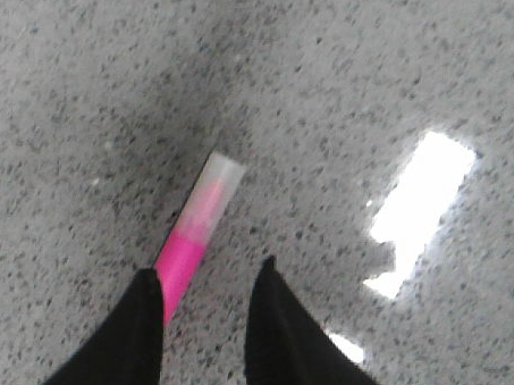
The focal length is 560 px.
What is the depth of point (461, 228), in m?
0.218
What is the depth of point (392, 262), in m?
0.222
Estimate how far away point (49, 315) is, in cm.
24.2
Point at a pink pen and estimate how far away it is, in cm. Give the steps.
Pixel: (182, 252)
Opposite edges: (174, 229), (206, 246)
Span in the image = sqrt((206 - 174)**2 + (246 - 229)**2) = 36 px
True span ~ 1.5 cm
Distance = focal length * true span / span in the image = 560 * 1.5 / 36 = 23.3 cm
